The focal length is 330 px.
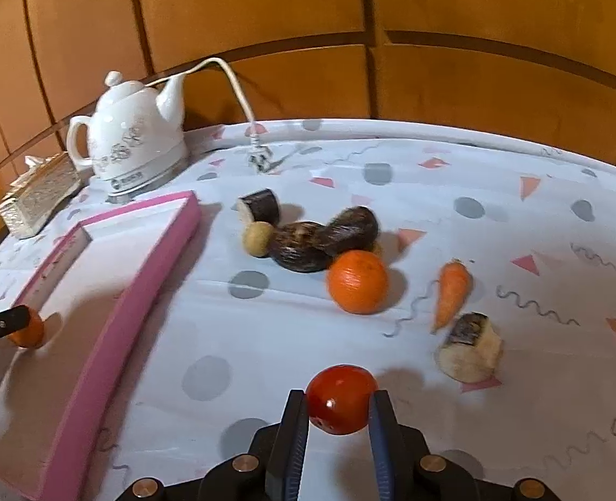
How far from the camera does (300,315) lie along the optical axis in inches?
8.36

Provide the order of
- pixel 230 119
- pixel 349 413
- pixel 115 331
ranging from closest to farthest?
pixel 349 413 → pixel 115 331 → pixel 230 119

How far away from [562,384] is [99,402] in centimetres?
28.6

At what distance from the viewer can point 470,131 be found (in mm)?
404

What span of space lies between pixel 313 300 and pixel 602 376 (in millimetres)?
208

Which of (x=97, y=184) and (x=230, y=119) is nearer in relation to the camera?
(x=230, y=119)

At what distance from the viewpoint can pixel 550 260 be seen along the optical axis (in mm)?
231

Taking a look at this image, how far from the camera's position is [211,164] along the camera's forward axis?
1.544ft

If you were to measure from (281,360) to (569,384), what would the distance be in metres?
0.179

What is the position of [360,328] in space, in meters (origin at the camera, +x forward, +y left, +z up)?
(0.199, -0.032, -0.048)

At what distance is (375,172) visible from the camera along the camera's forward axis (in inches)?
13.42

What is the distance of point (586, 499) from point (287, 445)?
0.526ft

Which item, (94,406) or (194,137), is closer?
(94,406)

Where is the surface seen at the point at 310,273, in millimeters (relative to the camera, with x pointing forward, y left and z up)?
(245, -2, -17)

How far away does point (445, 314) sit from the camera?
0.194 meters

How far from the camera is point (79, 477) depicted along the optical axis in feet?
0.406

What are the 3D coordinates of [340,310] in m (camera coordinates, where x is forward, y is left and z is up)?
(0.213, -0.021, -0.039)

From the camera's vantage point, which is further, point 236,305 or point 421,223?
point 421,223

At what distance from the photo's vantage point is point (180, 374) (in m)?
0.185

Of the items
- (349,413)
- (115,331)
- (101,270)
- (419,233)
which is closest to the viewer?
(349,413)

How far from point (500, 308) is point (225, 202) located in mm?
283

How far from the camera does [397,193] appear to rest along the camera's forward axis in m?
0.326

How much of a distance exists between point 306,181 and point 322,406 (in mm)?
267
